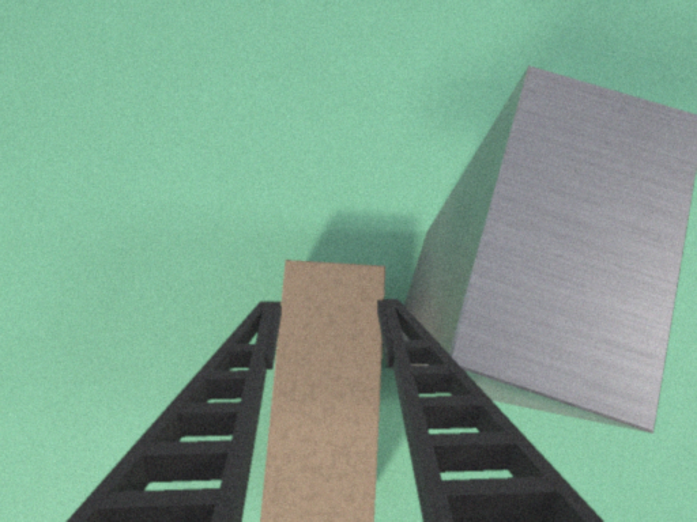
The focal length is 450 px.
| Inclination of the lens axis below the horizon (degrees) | 76 |
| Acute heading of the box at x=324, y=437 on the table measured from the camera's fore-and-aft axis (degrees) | 0 |
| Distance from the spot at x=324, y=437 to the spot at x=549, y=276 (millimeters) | 153 |
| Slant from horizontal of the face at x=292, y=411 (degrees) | 0 |
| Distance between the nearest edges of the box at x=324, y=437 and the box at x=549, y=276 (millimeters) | 7 |
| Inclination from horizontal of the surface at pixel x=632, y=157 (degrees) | 0 |
